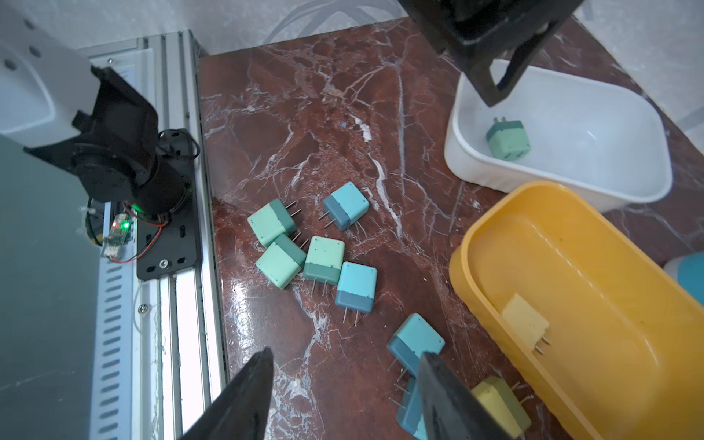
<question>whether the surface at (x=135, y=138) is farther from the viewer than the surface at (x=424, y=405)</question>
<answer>Yes</answer>
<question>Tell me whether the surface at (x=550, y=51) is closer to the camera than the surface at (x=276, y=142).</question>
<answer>No</answer>
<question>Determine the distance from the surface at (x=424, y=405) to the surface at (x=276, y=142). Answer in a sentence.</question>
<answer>The distance is about 35.2 centimetres.</answer>
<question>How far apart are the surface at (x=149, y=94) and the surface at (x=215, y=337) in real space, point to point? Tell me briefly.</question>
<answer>~37.5 centimetres</answer>
